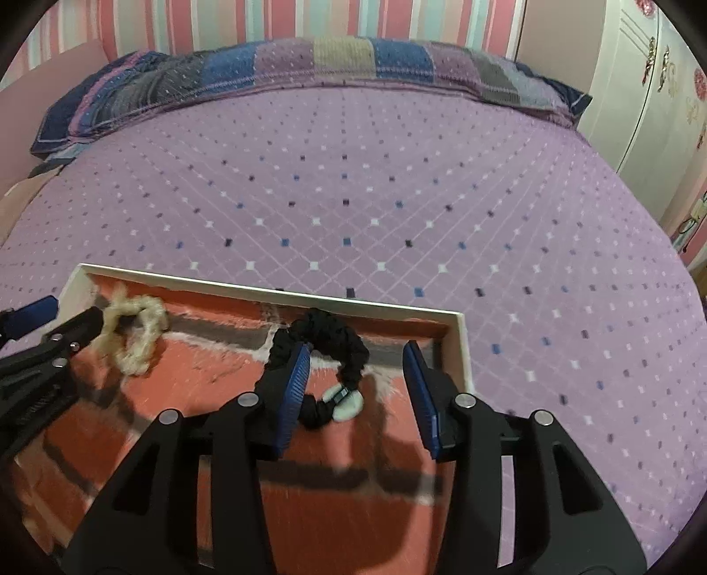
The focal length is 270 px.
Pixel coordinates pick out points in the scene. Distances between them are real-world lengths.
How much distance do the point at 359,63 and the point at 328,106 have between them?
256 millimetres

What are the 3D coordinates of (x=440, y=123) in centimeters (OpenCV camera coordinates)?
(16.5, -29.8, 43.6)

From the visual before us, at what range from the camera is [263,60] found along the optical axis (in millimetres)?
527

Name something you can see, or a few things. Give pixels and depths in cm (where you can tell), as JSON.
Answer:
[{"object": "striped pillow", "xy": [309, 63], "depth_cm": 54.4}, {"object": "black scrunchie", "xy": [321, 339], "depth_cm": 15.6}, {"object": "white-rimmed tray", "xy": [273, 289]}, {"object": "purple diamond-patterned bed", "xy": [354, 186], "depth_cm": 27.8}]

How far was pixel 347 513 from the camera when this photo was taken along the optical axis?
0.11 meters

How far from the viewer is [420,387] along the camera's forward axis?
0.09 metres

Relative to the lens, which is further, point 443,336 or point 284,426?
point 443,336

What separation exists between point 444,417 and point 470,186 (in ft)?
0.98

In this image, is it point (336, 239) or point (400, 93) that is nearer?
point (336, 239)

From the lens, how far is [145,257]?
21.0 centimetres

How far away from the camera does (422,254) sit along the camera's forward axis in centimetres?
22.6

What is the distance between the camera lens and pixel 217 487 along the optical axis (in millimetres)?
42

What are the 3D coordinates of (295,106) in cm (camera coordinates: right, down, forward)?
(-11.5, -35.1, 46.1)

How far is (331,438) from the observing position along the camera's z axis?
0.14 meters

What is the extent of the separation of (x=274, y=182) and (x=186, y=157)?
0.644 feet

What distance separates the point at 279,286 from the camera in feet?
0.66

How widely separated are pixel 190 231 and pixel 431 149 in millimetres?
331

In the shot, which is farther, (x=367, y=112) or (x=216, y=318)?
(x=367, y=112)
